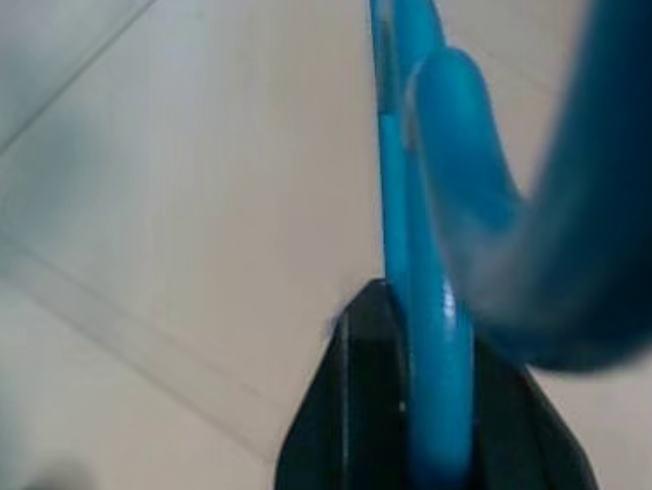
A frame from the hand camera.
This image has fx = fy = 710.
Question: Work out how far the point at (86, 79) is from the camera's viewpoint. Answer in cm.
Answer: 79.1

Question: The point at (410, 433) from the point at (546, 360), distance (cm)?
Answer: 2.3

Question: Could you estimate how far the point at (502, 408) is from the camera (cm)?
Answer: 7.9

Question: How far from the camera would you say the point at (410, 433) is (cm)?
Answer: 7.3

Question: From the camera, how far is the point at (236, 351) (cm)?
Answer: 73.5

